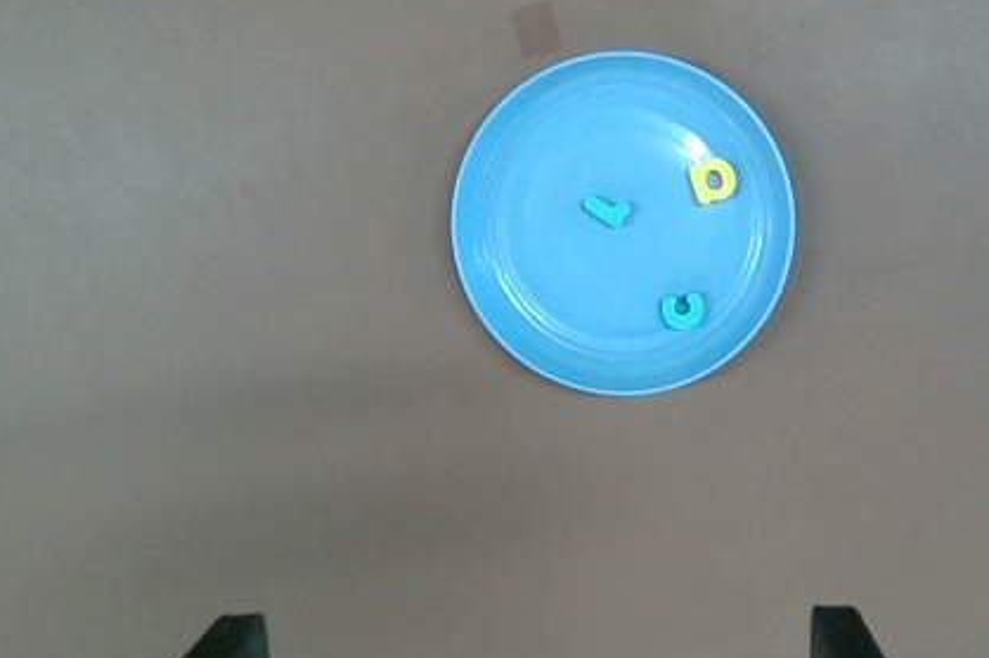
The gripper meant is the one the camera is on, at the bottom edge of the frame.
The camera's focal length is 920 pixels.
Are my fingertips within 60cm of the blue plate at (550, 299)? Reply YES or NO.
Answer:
YES
